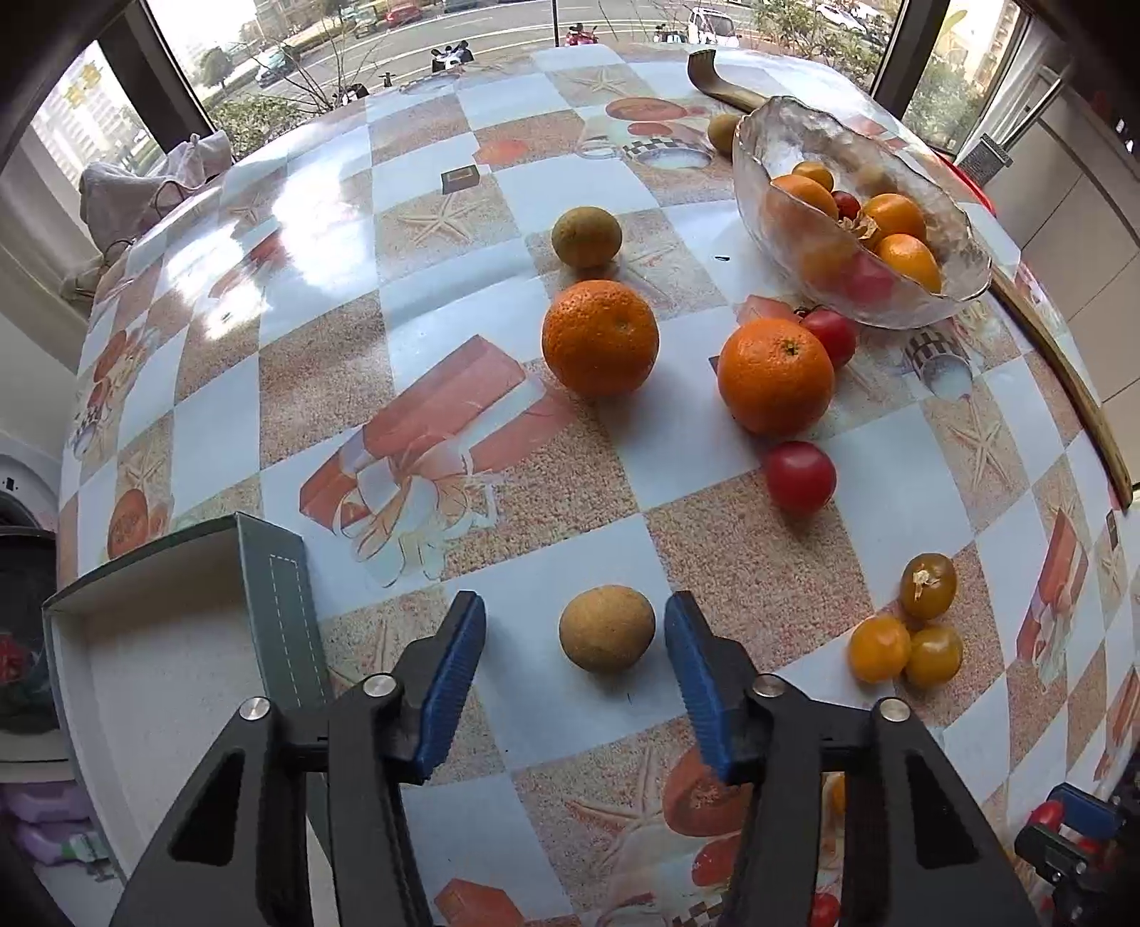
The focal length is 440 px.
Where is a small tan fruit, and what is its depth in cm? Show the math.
Location: (607, 625)
Endpoints: (558, 629), (655, 629)
Apparent size = 655 - 558 = 97 px
Real size ≈ 2.6 cm
Depth = focal length * real size / apparent size = 440 * 2.6 / 97 = 11.8 cm
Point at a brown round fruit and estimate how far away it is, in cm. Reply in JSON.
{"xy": [928, 587], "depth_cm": 10.6}
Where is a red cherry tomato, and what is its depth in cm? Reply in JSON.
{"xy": [797, 471], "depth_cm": 11.8}
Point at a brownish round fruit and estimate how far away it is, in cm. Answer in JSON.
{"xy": [935, 648], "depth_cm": 10.2}
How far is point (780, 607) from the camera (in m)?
0.12
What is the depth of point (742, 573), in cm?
12.8
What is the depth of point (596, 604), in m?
0.11
